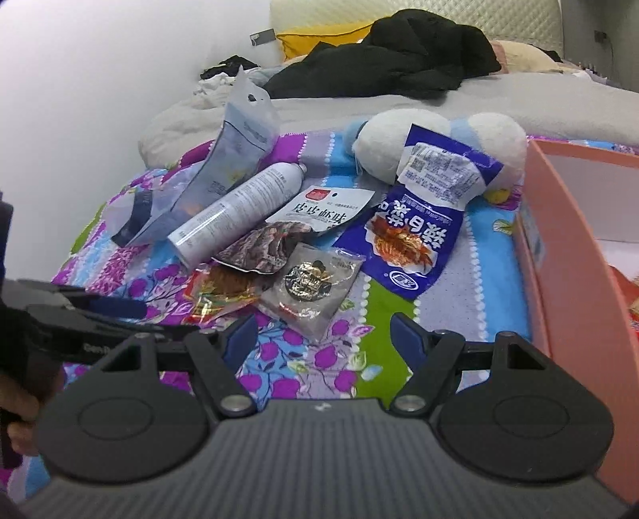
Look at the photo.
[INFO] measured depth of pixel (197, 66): 1.480 meters
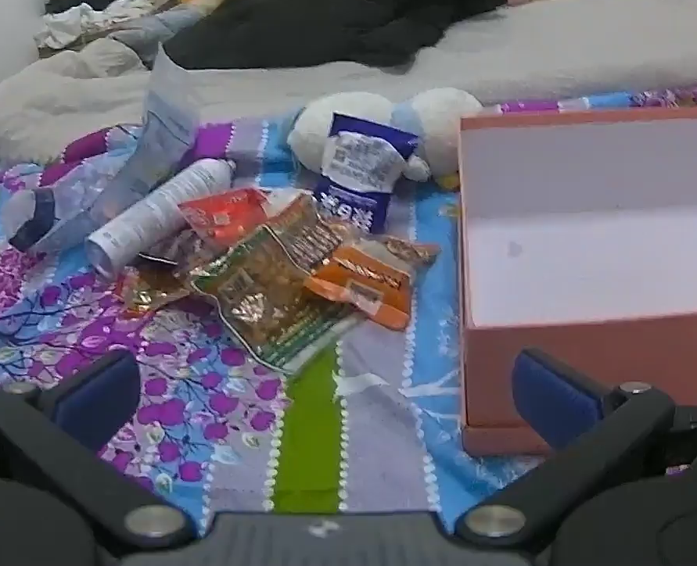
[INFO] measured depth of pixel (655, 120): 0.514 meters
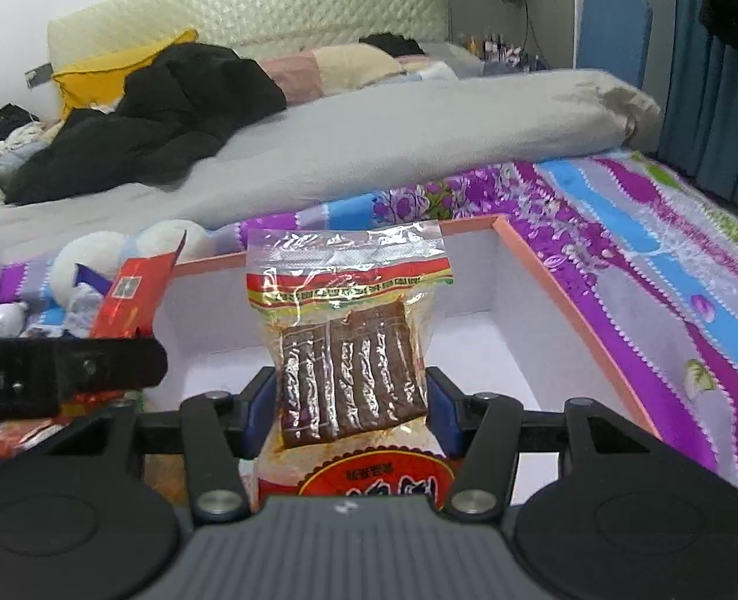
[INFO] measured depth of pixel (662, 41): 1.500 meters
